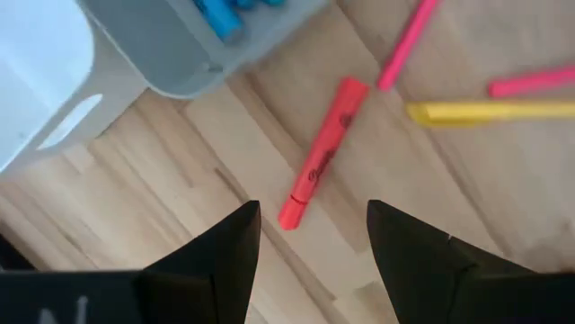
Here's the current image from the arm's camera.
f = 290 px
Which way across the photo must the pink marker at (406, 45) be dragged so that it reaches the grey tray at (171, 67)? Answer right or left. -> Left.
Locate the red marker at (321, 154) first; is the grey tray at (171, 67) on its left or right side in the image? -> Left.
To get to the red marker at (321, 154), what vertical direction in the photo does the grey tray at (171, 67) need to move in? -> Down.
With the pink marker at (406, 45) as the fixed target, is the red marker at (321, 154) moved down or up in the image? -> Up.
